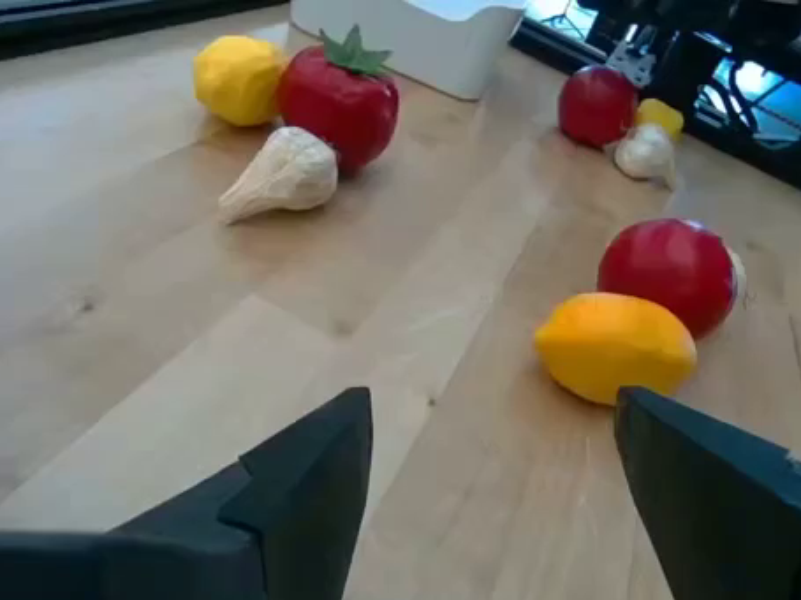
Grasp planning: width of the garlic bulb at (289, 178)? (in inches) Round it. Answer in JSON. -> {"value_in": 2}
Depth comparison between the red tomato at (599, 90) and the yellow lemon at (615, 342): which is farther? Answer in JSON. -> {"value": "red tomato"}
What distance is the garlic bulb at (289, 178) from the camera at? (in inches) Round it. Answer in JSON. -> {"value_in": 11}
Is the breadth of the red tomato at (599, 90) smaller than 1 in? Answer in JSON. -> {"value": false}
